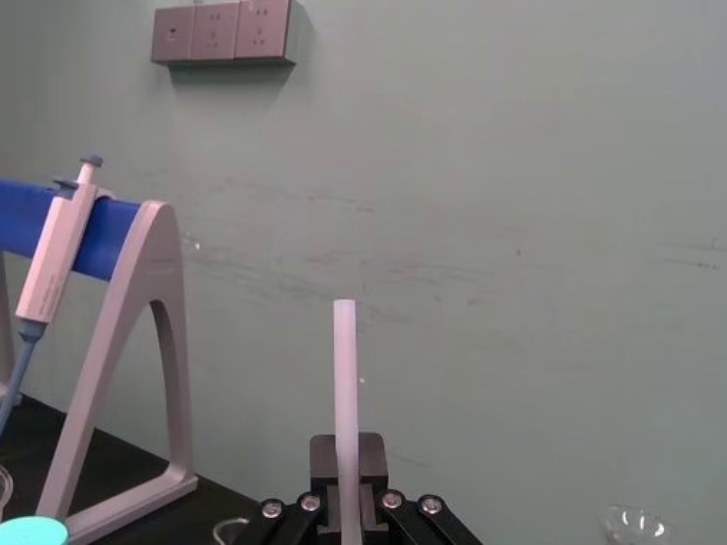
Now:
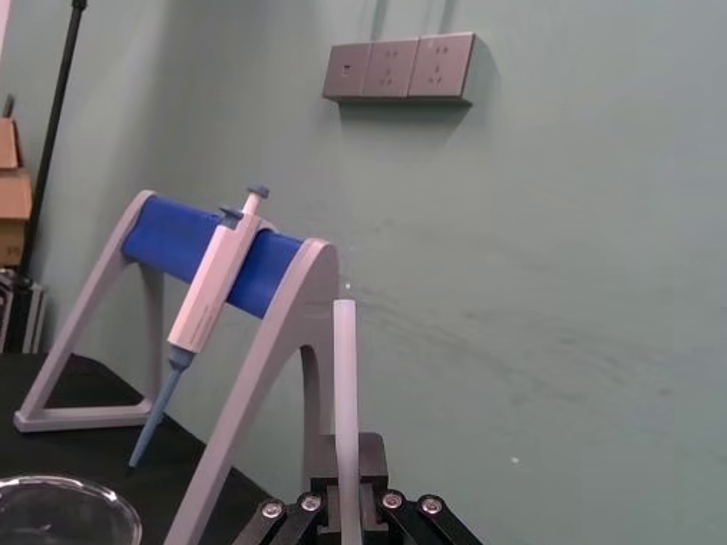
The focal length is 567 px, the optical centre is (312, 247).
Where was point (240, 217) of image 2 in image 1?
[75, 187]
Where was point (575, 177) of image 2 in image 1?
[388, 126]
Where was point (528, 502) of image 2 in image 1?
[374, 414]
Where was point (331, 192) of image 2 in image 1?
[171, 157]
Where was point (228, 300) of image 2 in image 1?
[74, 268]
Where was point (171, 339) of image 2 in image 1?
[19, 313]
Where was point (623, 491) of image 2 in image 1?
[446, 388]
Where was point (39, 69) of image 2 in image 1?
out of view
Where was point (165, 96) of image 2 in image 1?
out of view
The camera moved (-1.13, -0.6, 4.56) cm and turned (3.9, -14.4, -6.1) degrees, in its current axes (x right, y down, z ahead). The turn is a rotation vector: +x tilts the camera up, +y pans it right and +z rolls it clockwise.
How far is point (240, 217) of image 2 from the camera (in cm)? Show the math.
Match in image 1: (75, 187)
Lens distortion: small
With the camera's turn undone = (75, 187) rotated by (-3.9, 14.4, 6.1) degrees = (235, 213)
Disparity in x = 235 - 240 = -5 px, too small to triangulate
Depth ≈ 46.1 cm
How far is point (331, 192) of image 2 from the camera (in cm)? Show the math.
Match in image 1: (171, 157)
Lens distortion: small
With the camera's turn undone = (171, 157) rotated by (-3.9, 14.4, 6.1) degrees = (325, 192)
Disparity in x = 325 - 331 = -6 px, too small to triangulate
Depth ≈ 94.3 cm
